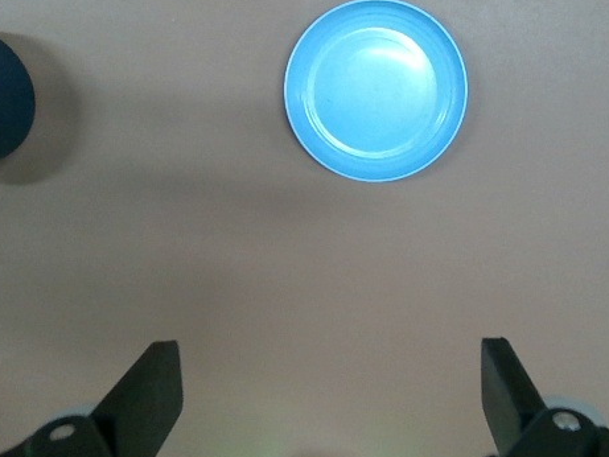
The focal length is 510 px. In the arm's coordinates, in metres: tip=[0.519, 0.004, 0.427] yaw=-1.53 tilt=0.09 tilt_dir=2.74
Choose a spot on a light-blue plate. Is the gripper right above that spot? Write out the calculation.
Light-blue plate: at (375, 73)
Spot straight below the gripper: (366, 140)
Gap right in the image ≈ 0.011 m
Gap up in the image ≈ 0.075 m
Image right, in the arm's axes = (cos(yaw), sin(yaw)) = (cos(-1.53), sin(-1.53)) = (0.041, -0.999)
Image up, in the arm's axes = (-sin(yaw), cos(yaw)) = (0.999, 0.041)
Move = gap right × image right + gap up × image up = 0.011 × (0.041, -0.999) + 0.075 × (0.999, 0.041) = (0.075, -0.008) m
Goal = tip + move = (0.519, 0.004) + (0.075, -0.008) = (0.594, -0.004) m
Distance to move = √(0.075² + (-0.008)²) = 0.075 m
Lined up (within 0.02 m)? 0.075 ≥ 0.02, so no
